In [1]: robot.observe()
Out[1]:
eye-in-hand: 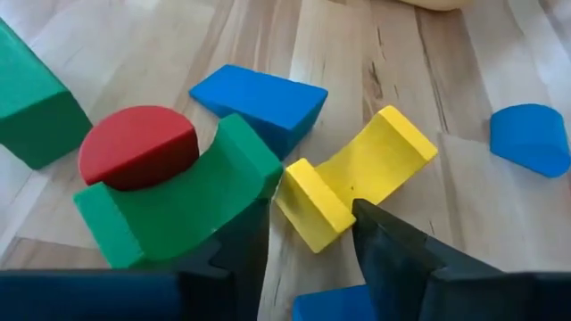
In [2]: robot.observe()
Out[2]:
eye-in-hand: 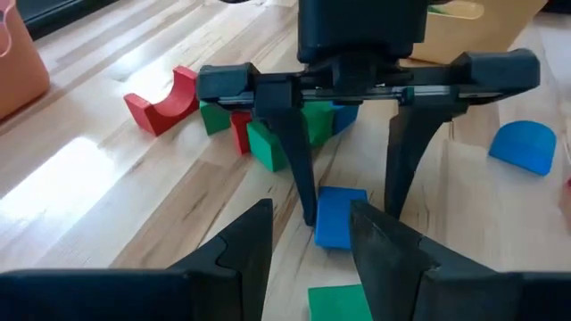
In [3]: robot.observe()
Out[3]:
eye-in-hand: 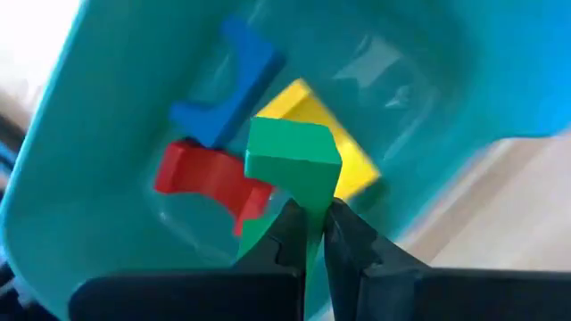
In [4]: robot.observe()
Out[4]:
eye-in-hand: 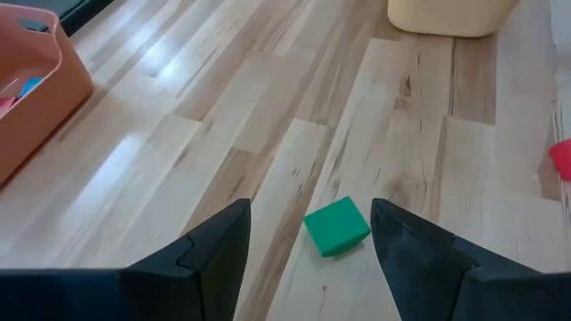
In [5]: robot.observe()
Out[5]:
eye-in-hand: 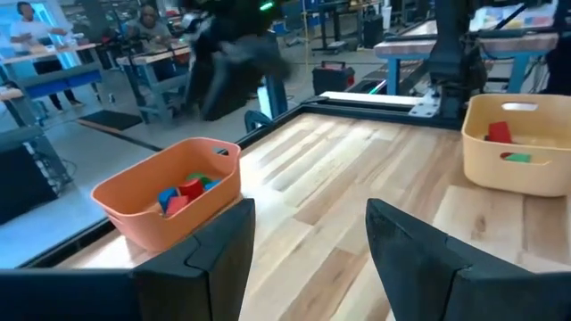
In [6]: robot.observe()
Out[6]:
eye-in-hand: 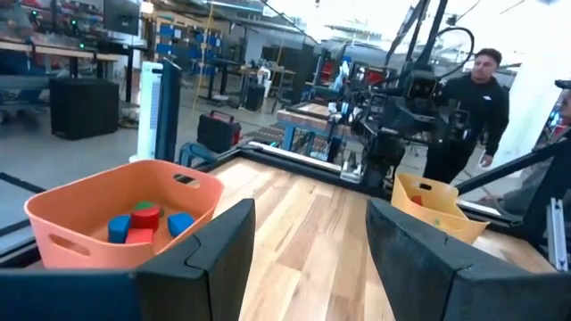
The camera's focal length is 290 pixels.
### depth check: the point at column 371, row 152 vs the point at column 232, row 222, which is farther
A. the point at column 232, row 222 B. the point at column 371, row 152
B. the point at column 371, row 152

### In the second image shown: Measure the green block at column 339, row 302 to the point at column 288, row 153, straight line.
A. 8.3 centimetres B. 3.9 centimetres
A. 8.3 centimetres

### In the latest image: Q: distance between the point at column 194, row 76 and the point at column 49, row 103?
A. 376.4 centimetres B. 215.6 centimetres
B. 215.6 centimetres

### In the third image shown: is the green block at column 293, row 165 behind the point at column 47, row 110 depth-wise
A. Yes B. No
B. No

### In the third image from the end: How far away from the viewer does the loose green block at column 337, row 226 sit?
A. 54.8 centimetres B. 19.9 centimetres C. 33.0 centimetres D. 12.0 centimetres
B. 19.9 centimetres

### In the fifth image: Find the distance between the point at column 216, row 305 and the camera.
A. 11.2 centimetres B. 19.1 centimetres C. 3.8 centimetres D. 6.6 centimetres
D. 6.6 centimetres

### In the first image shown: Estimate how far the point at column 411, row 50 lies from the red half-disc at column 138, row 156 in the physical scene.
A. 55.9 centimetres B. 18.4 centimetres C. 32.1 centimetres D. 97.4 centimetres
B. 18.4 centimetres

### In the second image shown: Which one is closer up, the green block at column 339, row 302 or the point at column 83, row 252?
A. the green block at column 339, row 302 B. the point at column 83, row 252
A. the green block at column 339, row 302

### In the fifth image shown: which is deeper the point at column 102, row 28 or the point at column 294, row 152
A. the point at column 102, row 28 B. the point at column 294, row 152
A. the point at column 102, row 28

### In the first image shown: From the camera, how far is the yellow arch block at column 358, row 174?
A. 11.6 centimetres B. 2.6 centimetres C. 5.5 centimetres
A. 11.6 centimetres

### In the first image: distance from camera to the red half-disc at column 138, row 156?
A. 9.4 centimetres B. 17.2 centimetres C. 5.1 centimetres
A. 9.4 centimetres

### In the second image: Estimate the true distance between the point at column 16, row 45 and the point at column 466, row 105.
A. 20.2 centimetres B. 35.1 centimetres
B. 35.1 centimetres

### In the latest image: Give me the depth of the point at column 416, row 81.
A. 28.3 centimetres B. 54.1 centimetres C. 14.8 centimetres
B. 54.1 centimetres

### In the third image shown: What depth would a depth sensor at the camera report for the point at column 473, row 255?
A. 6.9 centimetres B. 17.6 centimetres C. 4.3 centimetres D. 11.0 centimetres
B. 17.6 centimetres

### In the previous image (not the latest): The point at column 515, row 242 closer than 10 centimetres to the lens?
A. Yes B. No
B. No

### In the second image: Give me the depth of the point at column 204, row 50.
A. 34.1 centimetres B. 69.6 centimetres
A. 34.1 centimetres

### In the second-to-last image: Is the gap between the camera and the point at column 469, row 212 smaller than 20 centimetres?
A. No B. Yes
A. No

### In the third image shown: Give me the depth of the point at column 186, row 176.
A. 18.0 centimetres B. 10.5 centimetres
A. 18.0 centimetres

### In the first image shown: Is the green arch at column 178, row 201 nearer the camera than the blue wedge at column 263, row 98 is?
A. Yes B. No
A. Yes

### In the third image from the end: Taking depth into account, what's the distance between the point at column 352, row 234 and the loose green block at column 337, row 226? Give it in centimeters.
1.2 centimetres.

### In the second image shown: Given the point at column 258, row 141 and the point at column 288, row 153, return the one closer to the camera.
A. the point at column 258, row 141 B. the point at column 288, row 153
B. the point at column 288, row 153

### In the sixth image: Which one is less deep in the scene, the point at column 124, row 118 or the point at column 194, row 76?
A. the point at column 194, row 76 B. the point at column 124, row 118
B. the point at column 124, row 118

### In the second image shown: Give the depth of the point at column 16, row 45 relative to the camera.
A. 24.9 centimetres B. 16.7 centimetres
A. 24.9 centimetres

